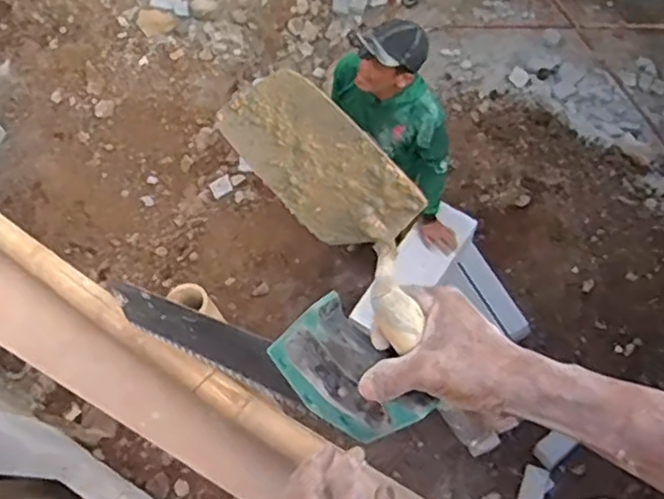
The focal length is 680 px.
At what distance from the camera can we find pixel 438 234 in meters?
2.610

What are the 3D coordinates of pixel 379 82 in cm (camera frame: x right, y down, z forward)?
(15.6, -54.6, 222.4)

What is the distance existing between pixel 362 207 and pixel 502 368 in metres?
0.141

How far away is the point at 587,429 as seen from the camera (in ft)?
1.388

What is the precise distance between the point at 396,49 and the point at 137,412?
130.6 centimetres

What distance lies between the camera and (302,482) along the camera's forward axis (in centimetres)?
48.1

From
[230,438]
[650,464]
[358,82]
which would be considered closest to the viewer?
[650,464]

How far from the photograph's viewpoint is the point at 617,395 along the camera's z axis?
416 millimetres

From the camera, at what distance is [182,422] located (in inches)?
54.57

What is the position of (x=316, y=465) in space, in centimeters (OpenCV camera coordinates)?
(-1.1, 15.5, 48.6)

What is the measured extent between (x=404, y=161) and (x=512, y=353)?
216.2cm

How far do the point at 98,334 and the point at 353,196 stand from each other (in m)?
1.134

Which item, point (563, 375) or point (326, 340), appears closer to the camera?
point (563, 375)

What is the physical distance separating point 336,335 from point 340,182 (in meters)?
0.114

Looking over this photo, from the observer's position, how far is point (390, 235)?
0.477 metres

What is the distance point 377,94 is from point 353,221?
1898 mm

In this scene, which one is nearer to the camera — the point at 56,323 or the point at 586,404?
the point at 586,404

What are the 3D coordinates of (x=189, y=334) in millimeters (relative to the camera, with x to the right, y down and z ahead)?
(-158, 94, 750)

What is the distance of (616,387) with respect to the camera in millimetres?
420

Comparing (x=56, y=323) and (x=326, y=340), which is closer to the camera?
(x=326, y=340)

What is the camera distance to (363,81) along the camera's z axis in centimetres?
225.6

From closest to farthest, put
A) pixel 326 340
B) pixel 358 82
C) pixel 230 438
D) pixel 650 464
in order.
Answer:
pixel 650 464, pixel 326 340, pixel 230 438, pixel 358 82

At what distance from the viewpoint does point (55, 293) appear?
56.81 inches
